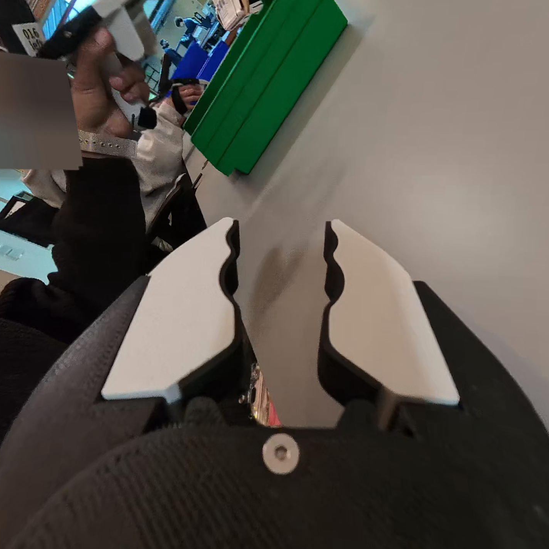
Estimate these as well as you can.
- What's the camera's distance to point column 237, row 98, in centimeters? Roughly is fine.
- 40 cm
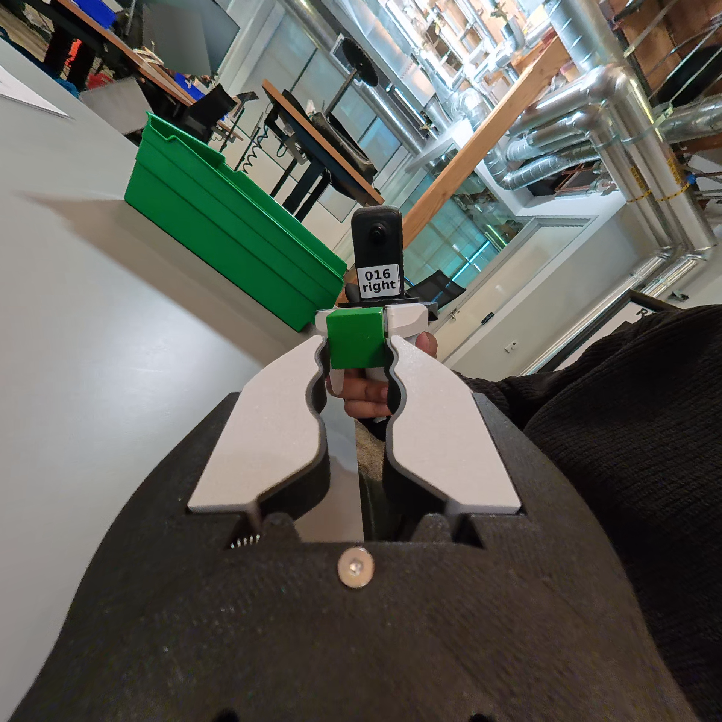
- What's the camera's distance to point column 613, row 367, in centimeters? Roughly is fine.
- 31 cm
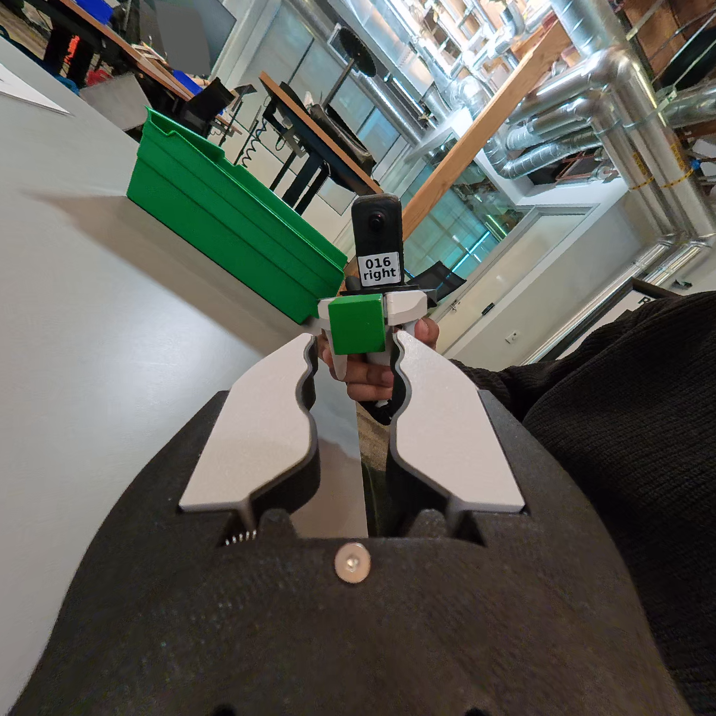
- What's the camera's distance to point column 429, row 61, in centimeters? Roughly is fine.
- 363 cm
